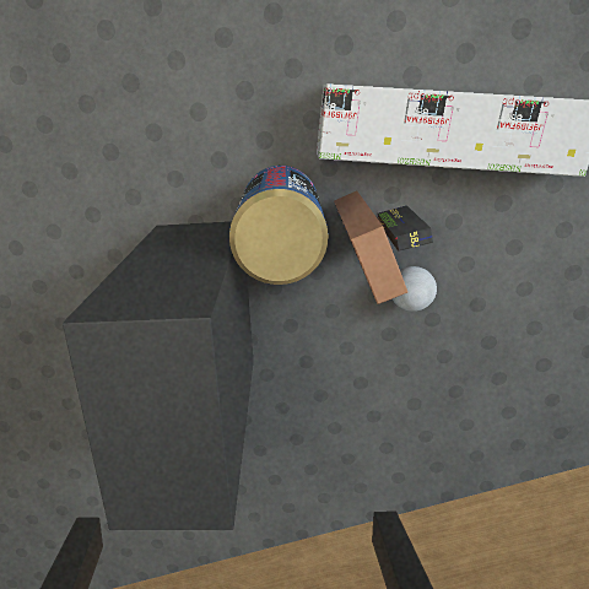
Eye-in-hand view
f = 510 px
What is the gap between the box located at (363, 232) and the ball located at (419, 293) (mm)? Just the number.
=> 30
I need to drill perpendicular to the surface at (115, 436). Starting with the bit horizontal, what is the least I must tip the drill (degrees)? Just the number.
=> 90
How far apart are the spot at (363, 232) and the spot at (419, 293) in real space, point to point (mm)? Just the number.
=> 129
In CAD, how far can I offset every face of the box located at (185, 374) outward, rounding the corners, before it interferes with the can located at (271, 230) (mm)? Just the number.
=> 4
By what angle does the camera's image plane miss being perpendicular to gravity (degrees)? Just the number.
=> 22
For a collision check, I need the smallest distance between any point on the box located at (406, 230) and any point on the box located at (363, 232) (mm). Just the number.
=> 7
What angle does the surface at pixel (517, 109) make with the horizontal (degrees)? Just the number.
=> 0
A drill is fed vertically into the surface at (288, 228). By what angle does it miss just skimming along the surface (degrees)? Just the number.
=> 90
